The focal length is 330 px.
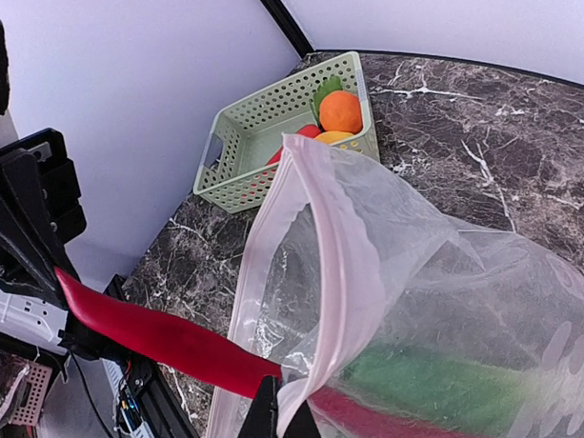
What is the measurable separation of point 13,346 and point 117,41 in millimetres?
709

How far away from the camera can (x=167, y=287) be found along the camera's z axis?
0.554 metres

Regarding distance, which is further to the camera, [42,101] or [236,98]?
[236,98]

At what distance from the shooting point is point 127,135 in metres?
0.587

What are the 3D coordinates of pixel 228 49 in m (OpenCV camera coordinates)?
(-0.140, -0.380, 0.657)

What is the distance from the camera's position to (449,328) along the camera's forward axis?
26.2cm

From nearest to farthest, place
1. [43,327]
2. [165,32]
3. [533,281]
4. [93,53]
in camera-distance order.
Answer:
[533,281]
[43,327]
[93,53]
[165,32]

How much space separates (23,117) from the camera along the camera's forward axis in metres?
0.436

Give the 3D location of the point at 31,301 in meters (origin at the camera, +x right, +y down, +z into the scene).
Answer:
(-0.386, 0.122, 0.367)

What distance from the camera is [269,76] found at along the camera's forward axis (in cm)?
74.9

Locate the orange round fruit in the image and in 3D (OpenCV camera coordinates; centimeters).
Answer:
(341, 111), at (7.1, -15.2, 44.5)

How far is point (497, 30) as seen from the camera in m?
0.383

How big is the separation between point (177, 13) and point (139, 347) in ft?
2.213

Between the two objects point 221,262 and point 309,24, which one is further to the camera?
point 309,24

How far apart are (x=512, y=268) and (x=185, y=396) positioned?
1.475ft

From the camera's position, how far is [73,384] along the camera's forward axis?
56.4 centimetres

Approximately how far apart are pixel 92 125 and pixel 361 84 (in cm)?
49.4

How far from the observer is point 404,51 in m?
0.561

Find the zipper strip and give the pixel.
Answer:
(340,269)
